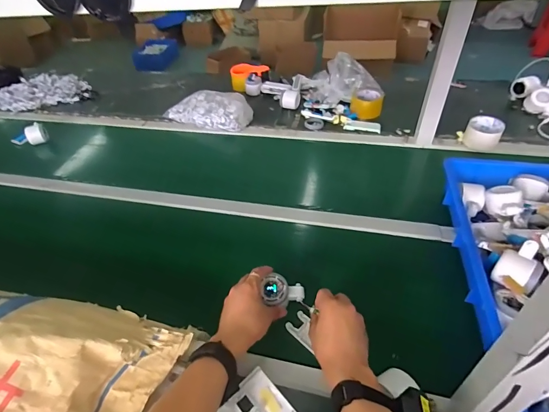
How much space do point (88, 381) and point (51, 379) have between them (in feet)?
0.13

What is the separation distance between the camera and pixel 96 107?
1372mm

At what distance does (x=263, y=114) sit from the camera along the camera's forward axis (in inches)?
47.62

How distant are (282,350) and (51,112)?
4.512ft

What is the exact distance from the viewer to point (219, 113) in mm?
1074

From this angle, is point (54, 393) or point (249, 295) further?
point (249, 295)

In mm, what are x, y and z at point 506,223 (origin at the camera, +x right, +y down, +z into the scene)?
(427, 31, 678)

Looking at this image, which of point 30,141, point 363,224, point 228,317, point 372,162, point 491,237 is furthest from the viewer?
point 30,141

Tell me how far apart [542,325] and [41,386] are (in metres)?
0.49

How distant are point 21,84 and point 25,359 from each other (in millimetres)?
1529

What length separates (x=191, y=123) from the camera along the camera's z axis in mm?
1147

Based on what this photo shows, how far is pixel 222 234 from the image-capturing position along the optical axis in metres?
0.62

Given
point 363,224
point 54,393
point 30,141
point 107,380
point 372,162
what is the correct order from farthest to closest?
1. point 30,141
2. point 372,162
3. point 363,224
4. point 107,380
5. point 54,393

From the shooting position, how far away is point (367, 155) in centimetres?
102.9

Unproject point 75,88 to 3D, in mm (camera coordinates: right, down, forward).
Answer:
(-880, -520, 1448)

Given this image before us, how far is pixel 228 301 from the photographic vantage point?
0.53 meters

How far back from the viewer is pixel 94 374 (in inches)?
15.73

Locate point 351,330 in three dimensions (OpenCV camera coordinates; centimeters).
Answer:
(10.2, 16.6, 47.5)

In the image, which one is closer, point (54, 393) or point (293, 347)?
point (54, 393)

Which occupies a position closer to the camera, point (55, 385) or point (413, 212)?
point (55, 385)

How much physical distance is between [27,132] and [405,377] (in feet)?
4.33

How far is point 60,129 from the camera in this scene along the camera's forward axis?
3.989 feet

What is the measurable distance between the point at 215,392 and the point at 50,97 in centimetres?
149.8
